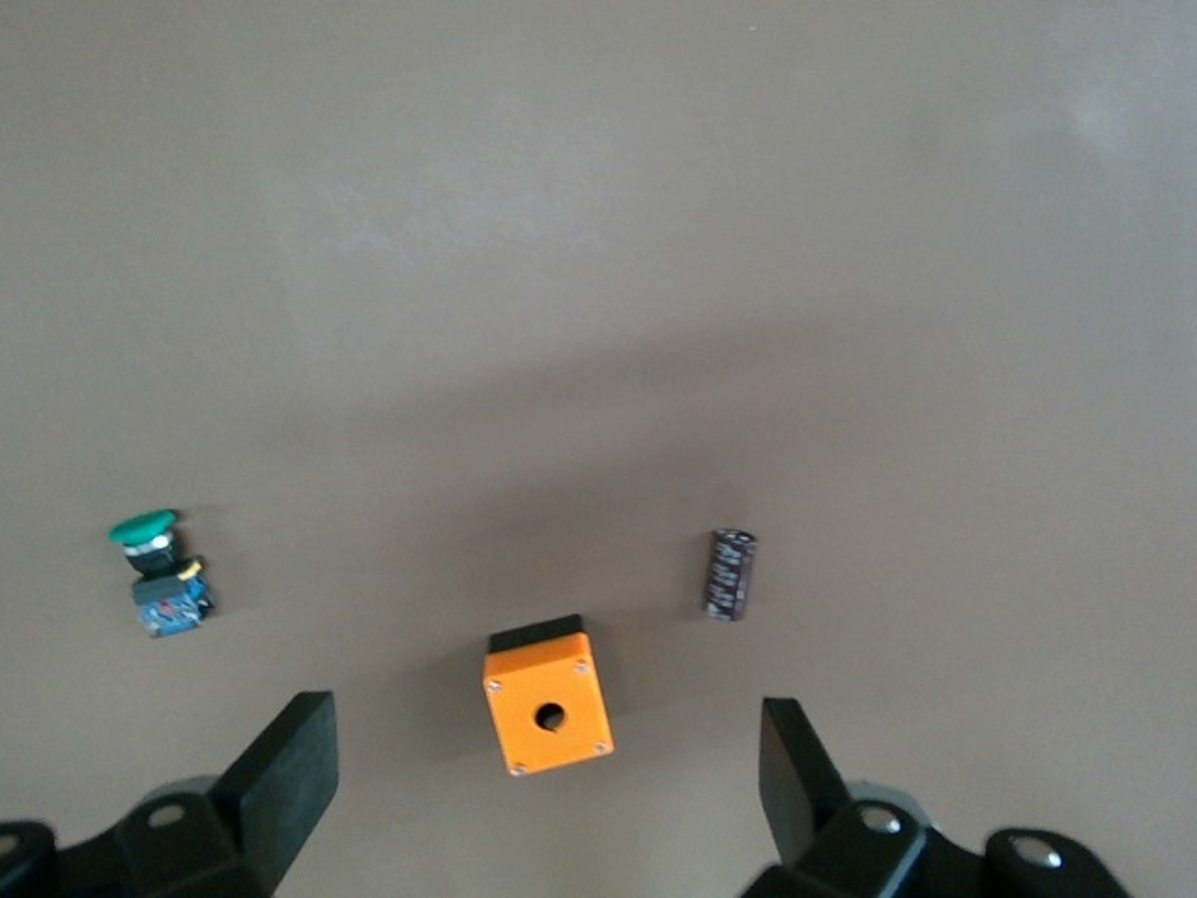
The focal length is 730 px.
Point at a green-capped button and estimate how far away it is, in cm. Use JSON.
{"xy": [156, 565], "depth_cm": 46.6}
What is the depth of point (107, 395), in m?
0.47
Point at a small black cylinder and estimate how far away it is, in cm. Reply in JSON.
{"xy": [732, 571], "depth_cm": 52.3}
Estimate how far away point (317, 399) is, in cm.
48.2
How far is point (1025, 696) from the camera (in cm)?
61.1
